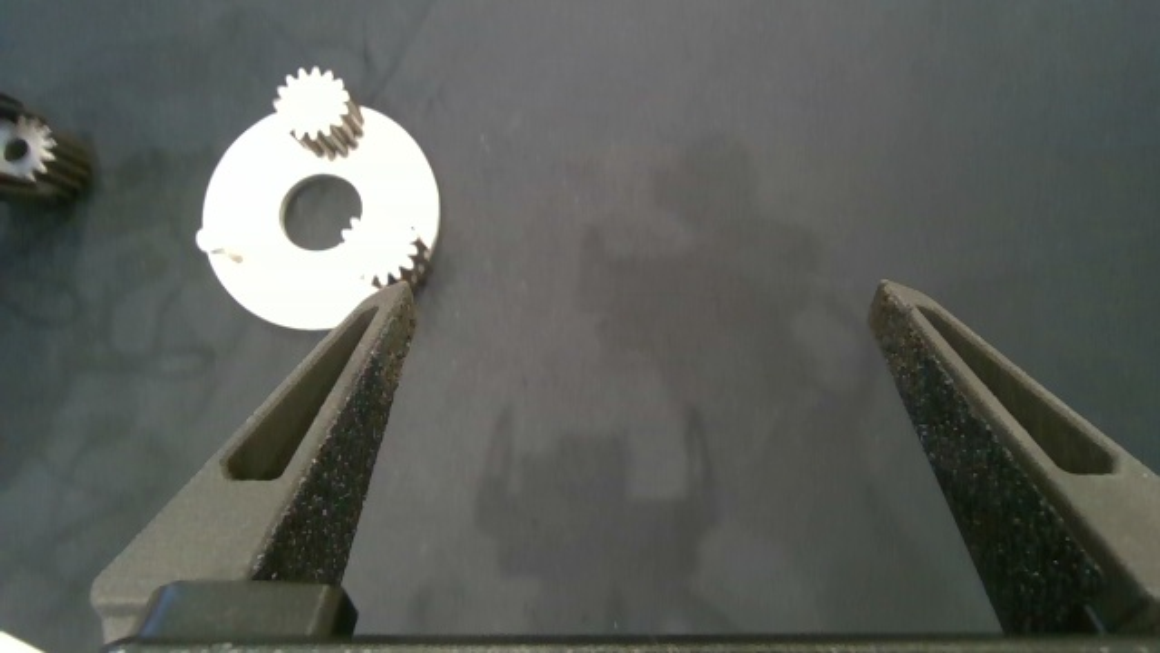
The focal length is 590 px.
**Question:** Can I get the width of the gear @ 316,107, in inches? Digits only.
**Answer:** 1.5

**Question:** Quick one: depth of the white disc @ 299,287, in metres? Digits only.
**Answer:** 0.340

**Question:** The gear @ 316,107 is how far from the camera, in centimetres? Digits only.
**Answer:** 32.7

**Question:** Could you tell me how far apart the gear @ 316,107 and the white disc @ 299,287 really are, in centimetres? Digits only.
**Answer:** 10.2

